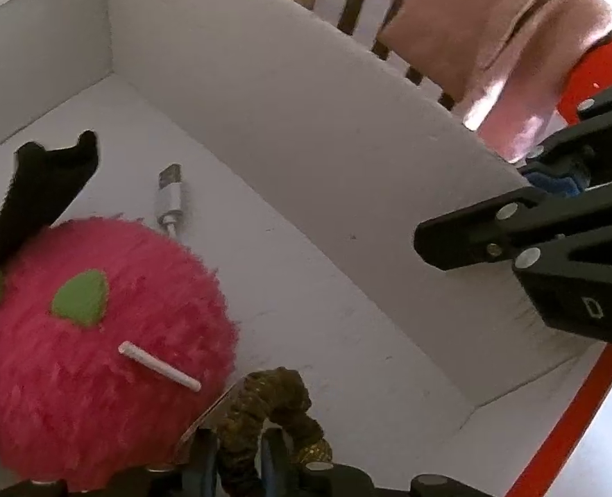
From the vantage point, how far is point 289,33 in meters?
0.176

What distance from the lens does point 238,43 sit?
19.6cm

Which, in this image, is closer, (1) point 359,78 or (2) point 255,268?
(1) point 359,78

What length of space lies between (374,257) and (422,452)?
85 millimetres

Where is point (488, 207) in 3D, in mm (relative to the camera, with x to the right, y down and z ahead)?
(53, -13, 145)

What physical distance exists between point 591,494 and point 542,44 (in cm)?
40.8

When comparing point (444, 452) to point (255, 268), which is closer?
point (444, 452)

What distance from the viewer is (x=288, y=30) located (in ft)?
0.575

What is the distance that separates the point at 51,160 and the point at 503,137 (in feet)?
1.617

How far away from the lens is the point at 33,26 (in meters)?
0.208

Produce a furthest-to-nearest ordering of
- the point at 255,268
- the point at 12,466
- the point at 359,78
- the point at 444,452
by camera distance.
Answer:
the point at 255,268 > the point at 444,452 > the point at 359,78 > the point at 12,466

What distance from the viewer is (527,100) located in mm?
491

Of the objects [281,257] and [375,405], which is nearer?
[375,405]

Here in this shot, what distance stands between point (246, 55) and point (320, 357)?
0.422 ft

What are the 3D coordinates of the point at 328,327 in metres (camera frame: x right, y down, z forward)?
(0.010, 0.035, 0.226)

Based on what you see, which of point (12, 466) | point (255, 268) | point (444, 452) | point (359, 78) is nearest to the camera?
point (12, 466)

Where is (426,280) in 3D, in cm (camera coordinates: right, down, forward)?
(4.8, 1.2, 20.1)

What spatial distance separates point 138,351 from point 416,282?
11.8 centimetres

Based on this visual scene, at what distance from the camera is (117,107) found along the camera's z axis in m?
0.265

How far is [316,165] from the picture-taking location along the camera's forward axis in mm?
210

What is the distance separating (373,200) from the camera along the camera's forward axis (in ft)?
0.649

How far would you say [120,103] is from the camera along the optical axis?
0.267 meters

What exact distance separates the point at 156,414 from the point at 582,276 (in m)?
0.112
